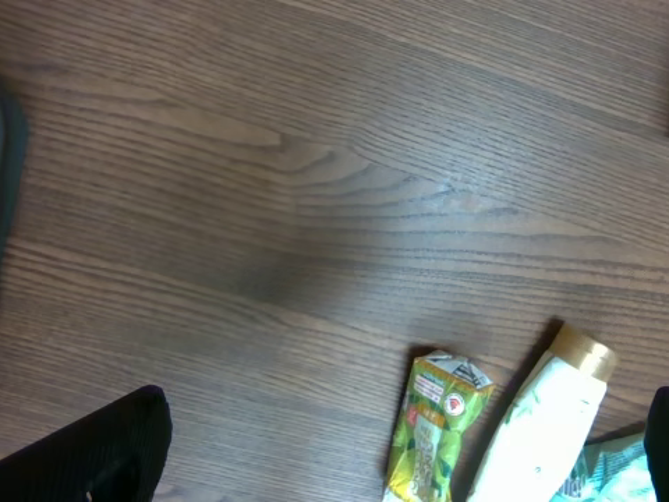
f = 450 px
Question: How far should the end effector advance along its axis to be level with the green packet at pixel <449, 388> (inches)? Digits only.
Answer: 6.6

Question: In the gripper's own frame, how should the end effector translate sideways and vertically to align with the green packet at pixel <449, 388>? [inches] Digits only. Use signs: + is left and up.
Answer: (-1.3, -5.8)

